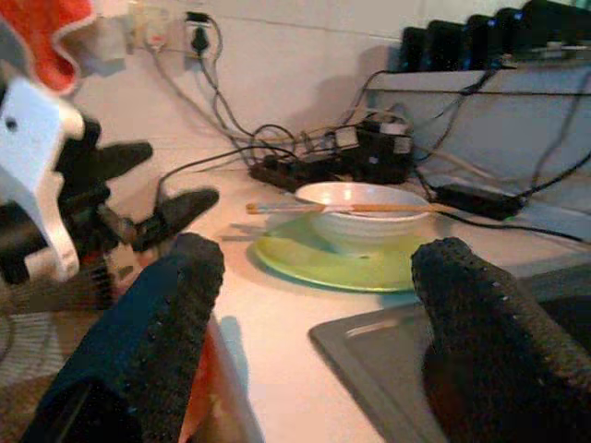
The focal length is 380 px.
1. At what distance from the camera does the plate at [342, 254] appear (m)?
roughly 0.438 m
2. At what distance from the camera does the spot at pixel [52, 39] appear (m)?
roughly 0.645 m
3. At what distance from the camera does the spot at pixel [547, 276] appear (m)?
roughly 0.429 m
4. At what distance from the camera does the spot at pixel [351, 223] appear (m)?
roughly 0.384 m
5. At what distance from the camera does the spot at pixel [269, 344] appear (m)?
roughly 0.302 m
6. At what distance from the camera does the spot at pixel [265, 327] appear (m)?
roughly 0.324 m
